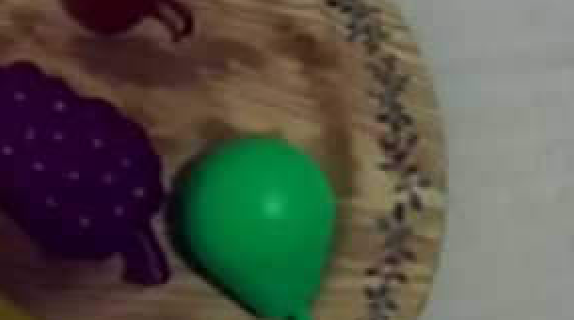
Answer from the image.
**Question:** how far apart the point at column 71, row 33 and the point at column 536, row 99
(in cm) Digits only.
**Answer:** 26.1

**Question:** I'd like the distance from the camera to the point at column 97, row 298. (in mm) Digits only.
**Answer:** 365

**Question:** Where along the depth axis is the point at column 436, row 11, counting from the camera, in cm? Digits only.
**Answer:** 43.3

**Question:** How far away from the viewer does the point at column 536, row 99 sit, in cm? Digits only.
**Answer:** 43.7

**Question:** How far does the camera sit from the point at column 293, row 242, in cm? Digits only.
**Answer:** 33.6

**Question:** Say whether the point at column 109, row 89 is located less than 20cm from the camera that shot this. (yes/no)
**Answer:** no

